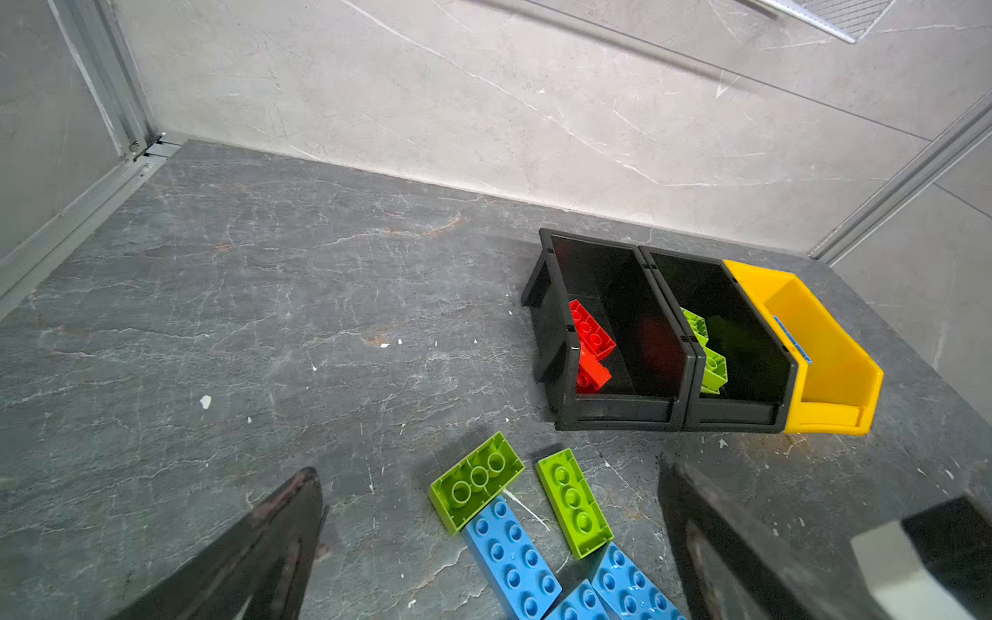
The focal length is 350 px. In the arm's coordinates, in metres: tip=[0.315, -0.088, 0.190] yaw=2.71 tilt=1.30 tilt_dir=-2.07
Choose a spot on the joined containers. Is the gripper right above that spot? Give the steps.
Joined containers: at (618, 419)
Where the gripper would land: (422, 606)
Offset right in the image ≈ 0.145 m
Offset up in the image ≈ 0.113 m
Image right, in the arm's axes = (cos(yaw), sin(yaw)) = (cos(2.71), sin(2.71)) = (-0.908, 0.418)
Image up, in the arm's axes = (-sin(yaw), cos(yaw)) = (-0.418, -0.908)
Move = offset right × image right + offset up × image up = 0.145 × (-0.908, 0.418) + 0.113 × (-0.418, -0.908) = (-0.179, -0.042) m
Target = tip + move = (0.315, -0.088) + (-0.179, -0.042) = (0.136, -0.130) m
Length of the move = √((-0.179)² + (-0.042)²) = 0.184 m
Lined up (within 0.02 m)? 0.184 ≥ 0.02, so no
